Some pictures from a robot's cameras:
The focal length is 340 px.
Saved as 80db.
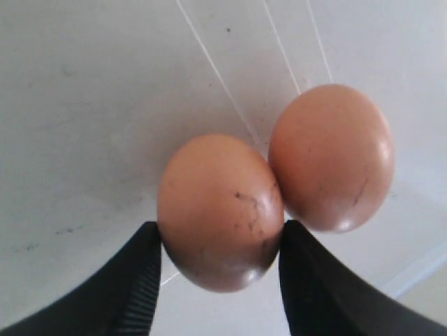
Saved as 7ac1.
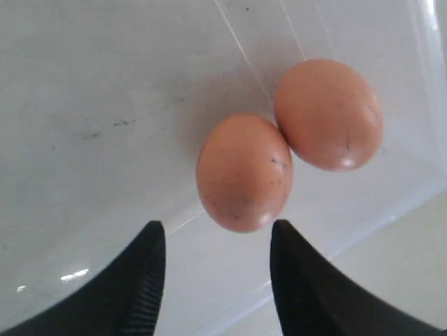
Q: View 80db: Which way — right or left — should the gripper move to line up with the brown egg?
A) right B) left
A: A) right
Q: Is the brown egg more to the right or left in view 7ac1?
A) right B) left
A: A) right
